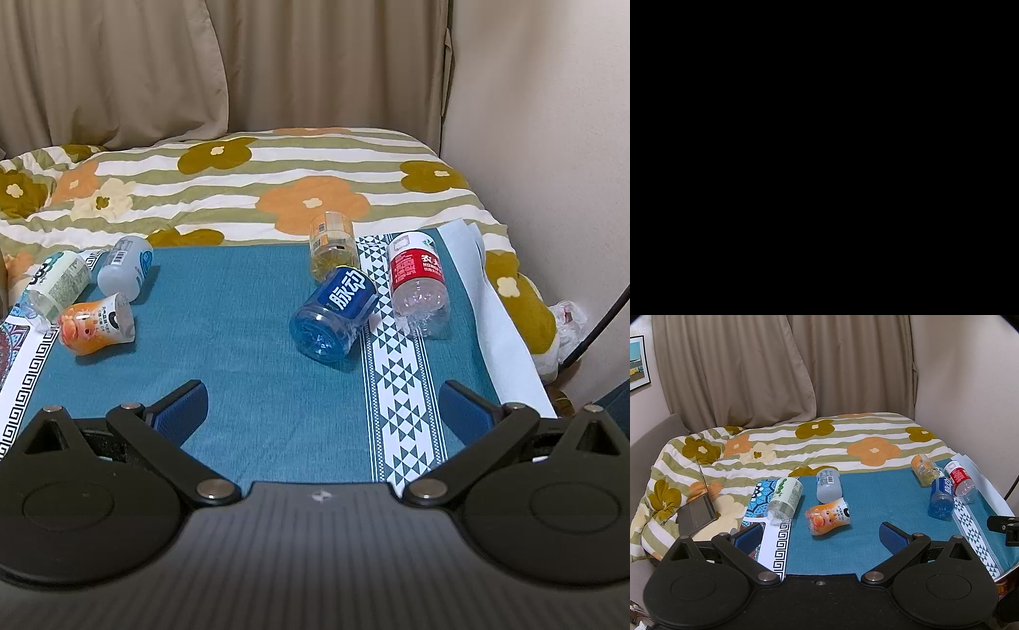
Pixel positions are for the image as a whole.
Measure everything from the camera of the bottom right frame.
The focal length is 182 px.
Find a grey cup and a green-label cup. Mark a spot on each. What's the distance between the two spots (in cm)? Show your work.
Grey cup: at (828, 485), depth ≈ 41.3 cm
Green-label cup: at (785, 500), depth ≈ 39.0 cm
Gap across the image ≈ 9.9 cm
Depth gap = 41.3 − 39.0 = 2.3 cm
Straight-line distance = √(gap across the image² + depth gap²) = √(9.9² + 2.3²) = 10.2 cm
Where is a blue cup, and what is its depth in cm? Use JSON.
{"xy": [941, 500], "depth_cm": 33.3}
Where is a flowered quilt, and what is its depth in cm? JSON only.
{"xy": [800, 445], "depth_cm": 108.4}
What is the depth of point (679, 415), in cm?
121.1
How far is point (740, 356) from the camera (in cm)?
109.6
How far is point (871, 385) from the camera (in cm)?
134.4
